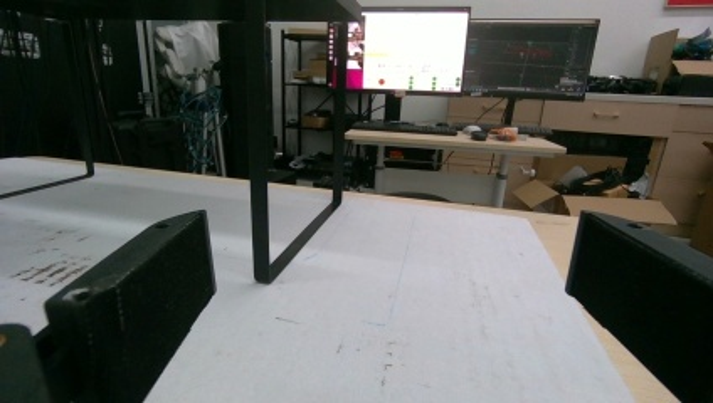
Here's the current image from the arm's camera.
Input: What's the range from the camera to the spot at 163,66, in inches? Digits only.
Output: 97.5
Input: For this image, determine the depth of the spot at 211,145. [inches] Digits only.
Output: 94.2
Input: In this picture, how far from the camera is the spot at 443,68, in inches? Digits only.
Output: 61.1
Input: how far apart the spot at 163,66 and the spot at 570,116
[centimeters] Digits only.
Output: 264.2
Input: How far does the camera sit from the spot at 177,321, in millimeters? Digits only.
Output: 74
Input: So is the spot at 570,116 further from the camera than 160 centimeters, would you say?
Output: Yes
